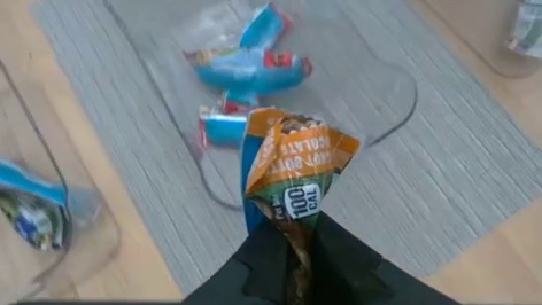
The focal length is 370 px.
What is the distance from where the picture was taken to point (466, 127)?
36.4cm

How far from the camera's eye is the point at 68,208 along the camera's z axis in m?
0.346

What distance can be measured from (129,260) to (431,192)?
0.936 ft

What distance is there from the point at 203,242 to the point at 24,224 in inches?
6.54

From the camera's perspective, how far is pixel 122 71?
40.8 cm

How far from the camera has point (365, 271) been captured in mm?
70

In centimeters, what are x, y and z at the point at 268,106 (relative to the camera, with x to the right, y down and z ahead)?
(-0.3, -4.8, 38.9)

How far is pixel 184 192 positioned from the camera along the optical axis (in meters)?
0.355

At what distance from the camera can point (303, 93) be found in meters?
0.388

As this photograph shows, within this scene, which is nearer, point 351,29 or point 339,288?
point 339,288

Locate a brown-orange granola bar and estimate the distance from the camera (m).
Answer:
(295, 164), 0.090 m

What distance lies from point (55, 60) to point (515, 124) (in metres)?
0.488

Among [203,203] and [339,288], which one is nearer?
[339,288]

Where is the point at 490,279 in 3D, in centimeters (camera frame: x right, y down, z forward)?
(18.6, 10.8, 31.5)

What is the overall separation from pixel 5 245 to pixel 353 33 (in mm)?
418

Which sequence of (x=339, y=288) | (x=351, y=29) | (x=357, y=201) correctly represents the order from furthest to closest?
(x=351, y=29)
(x=357, y=201)
(x=339, y=288)

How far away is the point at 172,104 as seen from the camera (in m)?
0.391

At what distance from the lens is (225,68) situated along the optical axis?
14.00 inches
